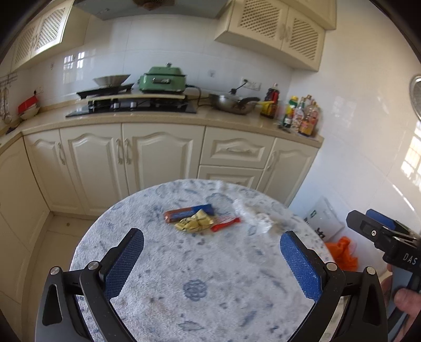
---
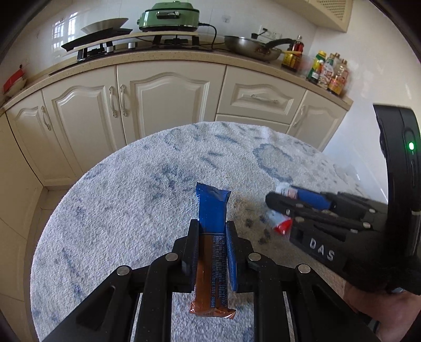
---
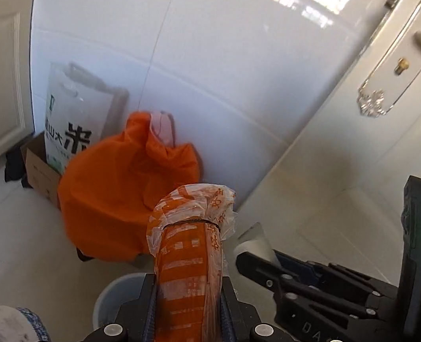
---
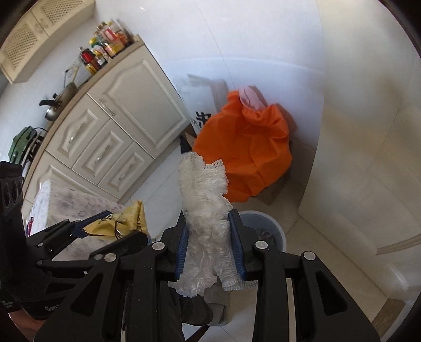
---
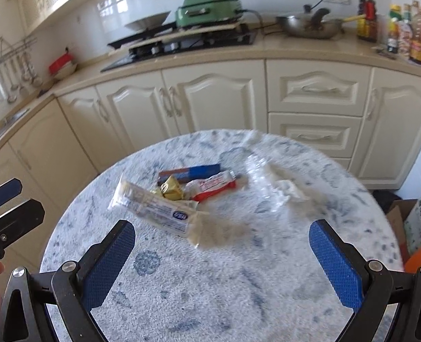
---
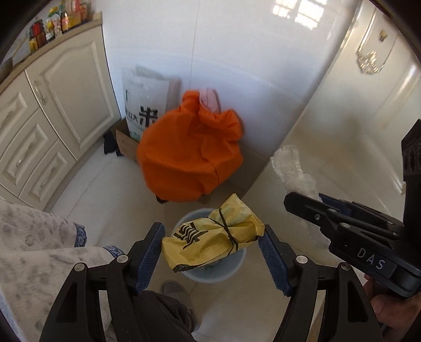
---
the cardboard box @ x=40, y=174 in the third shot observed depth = 0.739 m.
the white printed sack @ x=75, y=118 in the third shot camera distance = 0.595 m.
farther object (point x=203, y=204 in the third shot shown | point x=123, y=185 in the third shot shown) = Point x=123, y=185 in the third shot shown.
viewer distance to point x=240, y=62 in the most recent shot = 0.355 m.
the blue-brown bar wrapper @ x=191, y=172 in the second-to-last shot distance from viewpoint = 0.342 m.
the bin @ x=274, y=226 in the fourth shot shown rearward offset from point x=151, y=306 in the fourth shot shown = 0.446 m.
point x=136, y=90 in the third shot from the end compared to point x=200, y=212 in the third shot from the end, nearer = Point x=200, y=212 in the third shot from the end.
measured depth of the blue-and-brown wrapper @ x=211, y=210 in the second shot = 0.121 m.
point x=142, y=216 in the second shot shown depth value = 0.141 m.
